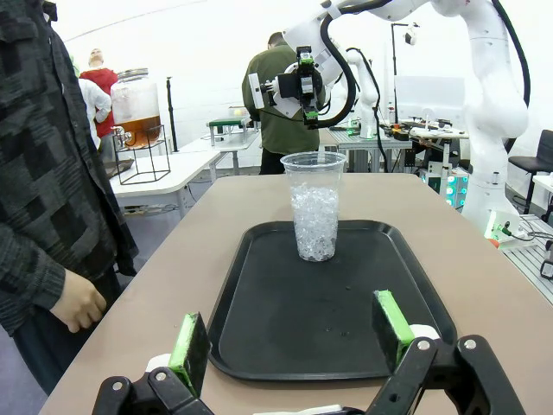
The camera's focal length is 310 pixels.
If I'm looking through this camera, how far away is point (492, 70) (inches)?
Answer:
Maybe 22 inches.
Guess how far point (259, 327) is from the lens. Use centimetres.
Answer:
33 centimetres from the camera.
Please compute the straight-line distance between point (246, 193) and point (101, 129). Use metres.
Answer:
Just about 2.40 metres.
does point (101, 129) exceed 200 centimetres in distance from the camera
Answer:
yes
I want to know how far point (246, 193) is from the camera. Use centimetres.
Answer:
That's 76 centimetres.
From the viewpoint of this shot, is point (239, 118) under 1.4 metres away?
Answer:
no
